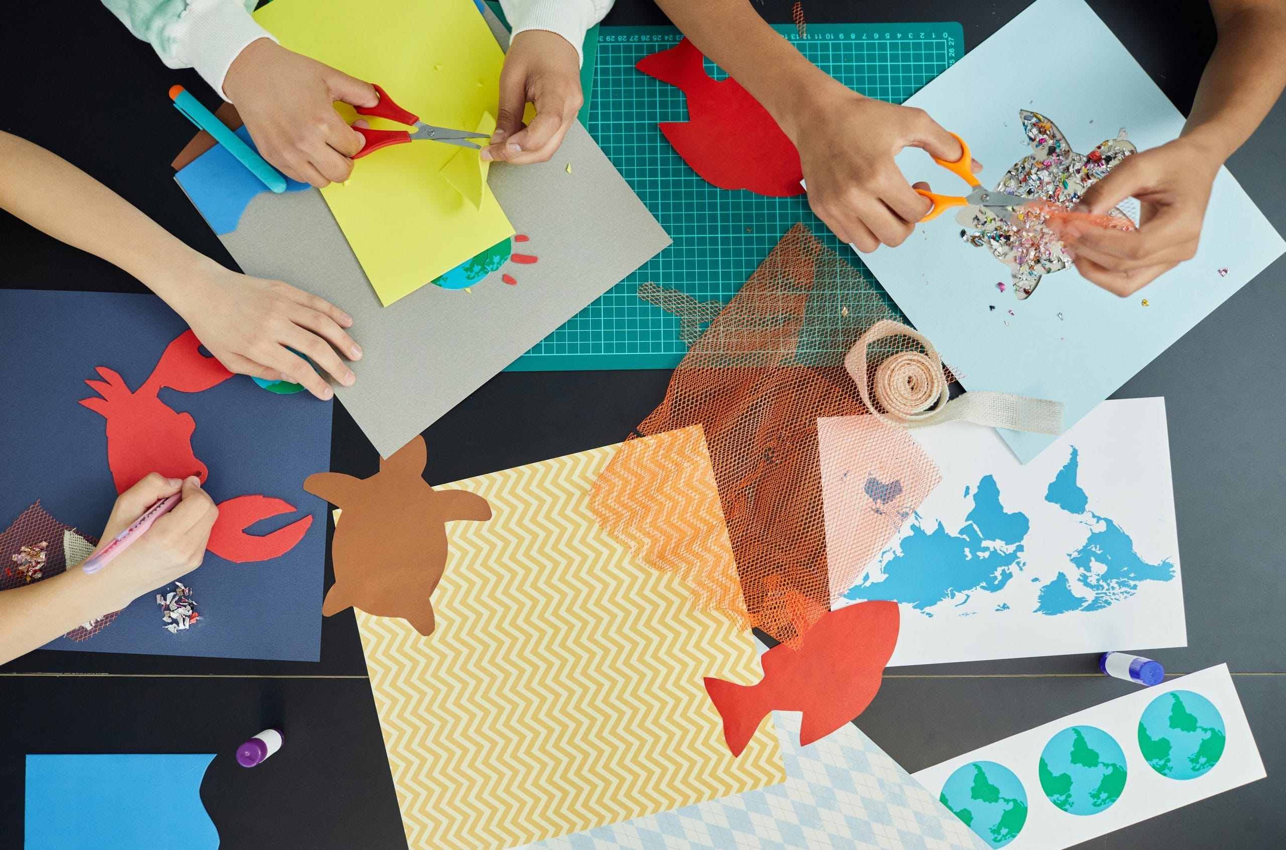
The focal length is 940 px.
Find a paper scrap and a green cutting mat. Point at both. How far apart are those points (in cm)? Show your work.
Paper scrap: pixel (1103, 765), depth ~ 75.4 cm
Green cutting mat: pixel (701, 205), depth ~ 77.6 cm
Offset across the image ~ 55.6 cm
Depth offset = 77.6 - 75.4 = 2.2 cm
Distance = sqrt(offset across the image**2 + depth offset**2) = sqrt(55.6**2 + 2.2**2) = 55.6 cm
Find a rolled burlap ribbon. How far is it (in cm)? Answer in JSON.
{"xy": [931, 396], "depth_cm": 74.1}
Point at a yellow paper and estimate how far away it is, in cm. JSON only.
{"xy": [553, 675], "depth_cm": 75.8}
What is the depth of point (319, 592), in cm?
75.7
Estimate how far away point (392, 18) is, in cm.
76.1
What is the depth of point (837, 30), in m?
0.778
